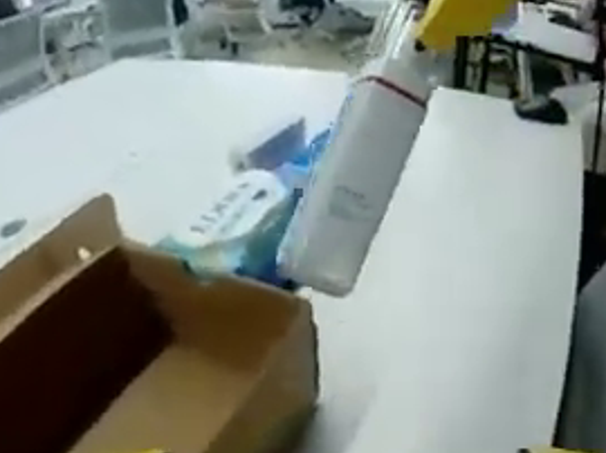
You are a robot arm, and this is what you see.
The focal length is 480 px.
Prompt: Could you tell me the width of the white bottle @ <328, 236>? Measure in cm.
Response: roughly 2.8 cm

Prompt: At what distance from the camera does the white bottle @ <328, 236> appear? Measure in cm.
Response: roughly 17.2 cm

